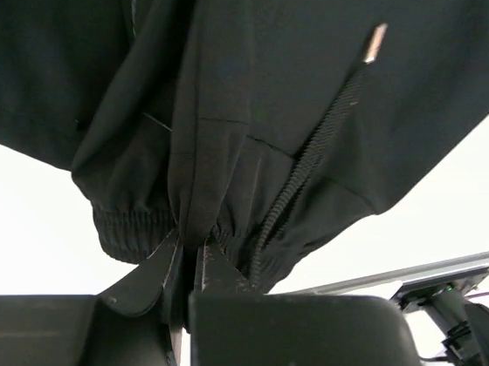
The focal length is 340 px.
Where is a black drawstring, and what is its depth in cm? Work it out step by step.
Location: (320, 139)
Opposite edges: (250, 273), (384, 24)
Size in the image = √((384 − 250)² + (273 − 24)²) = 283 px
True size ≈ 15.4 cm
Distance = focal length × true size / size in the image = 340 × 15.4 / 283 = 18.5 cm
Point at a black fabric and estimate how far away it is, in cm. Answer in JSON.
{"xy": [128, 74], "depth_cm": 15.2}
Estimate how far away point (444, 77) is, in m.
0.206
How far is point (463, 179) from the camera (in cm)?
35.6
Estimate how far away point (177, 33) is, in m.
0.148
